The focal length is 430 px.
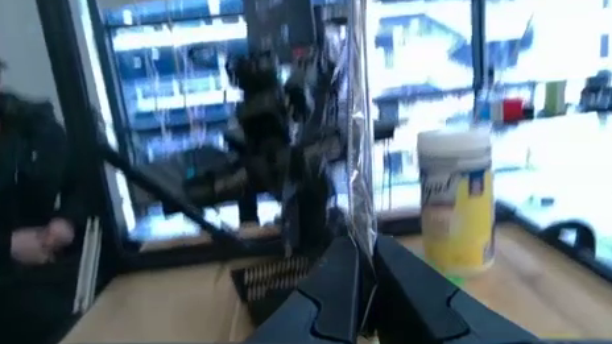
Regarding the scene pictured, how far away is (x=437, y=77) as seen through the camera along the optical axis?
145.81 inches

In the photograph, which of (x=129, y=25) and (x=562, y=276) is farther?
(x=129, y=25)

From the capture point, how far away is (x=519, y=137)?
3584 millimetres

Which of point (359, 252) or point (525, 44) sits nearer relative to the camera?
point (359, 252)

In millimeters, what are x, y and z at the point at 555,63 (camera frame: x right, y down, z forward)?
(2198, -950, 3664)

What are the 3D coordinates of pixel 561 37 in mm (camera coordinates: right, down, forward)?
(2221, -1170, 3624)

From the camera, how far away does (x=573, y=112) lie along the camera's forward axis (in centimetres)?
234.3

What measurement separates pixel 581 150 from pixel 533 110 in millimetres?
1619

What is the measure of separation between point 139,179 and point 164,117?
292.4 cm

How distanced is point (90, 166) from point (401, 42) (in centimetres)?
334.7

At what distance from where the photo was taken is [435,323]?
0.062 m

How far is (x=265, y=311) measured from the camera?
1.753 ft

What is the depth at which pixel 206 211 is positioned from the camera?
779 mm

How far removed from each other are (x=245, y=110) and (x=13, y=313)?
631 mm

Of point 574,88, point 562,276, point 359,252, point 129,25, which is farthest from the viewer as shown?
point 129,25

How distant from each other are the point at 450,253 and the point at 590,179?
365.9 cm

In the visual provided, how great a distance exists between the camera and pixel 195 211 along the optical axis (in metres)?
0.768

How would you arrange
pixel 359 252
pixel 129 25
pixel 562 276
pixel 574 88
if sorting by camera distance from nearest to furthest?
pixel 359 252, pixel 562 276, pixel 574 88, pixel 129 25

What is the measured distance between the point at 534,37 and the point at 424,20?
98.8 cm

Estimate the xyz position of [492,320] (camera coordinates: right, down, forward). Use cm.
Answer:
(2.8, 2.2, 6.2)

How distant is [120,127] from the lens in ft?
11.562

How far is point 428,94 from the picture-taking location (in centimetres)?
370.3

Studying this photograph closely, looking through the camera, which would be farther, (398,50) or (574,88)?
(398,50)
